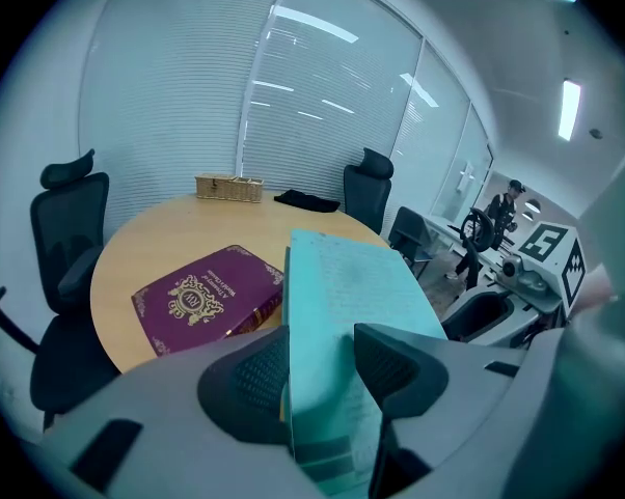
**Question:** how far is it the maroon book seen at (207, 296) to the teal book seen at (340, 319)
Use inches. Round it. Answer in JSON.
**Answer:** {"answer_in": 8}

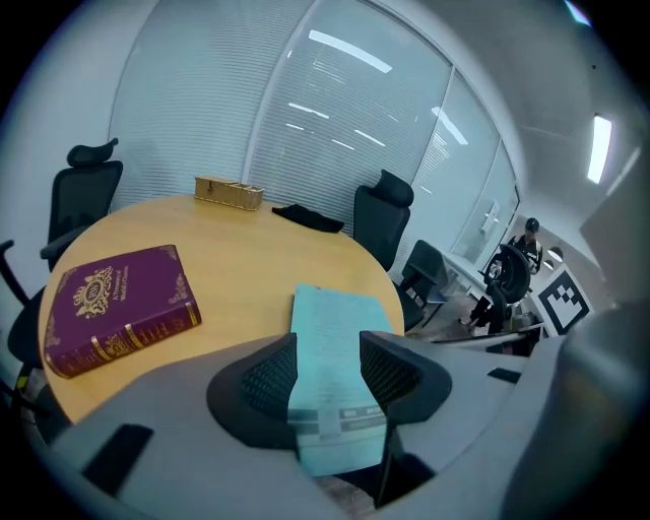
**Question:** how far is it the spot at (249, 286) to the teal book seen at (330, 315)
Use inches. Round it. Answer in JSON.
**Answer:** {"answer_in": 6}

